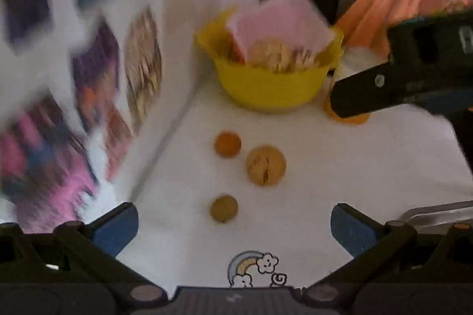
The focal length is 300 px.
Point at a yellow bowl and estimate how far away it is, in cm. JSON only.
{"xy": [260, 90], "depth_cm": 39.4}
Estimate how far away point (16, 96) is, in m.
0.11
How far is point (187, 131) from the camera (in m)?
0.40
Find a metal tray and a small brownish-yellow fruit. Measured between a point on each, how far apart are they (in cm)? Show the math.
Metal tray: at (434, 220), depth: about 31.0 cm
Small brownish-yellow fruit: at (224, 209), depth: about 29.2 cm
Gap across the image: about 26.6 cm
Depth gap = 31.0 - 29.2 = 1.8 cm
Straight-line distance = sqrt(gap across the image^2 + depth gap^2) = sqrt(26.6^2 + 1.8^2) = 26.7 cm
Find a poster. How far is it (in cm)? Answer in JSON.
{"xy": [45, 168], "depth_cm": 14.6}
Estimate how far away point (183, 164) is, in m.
0.36
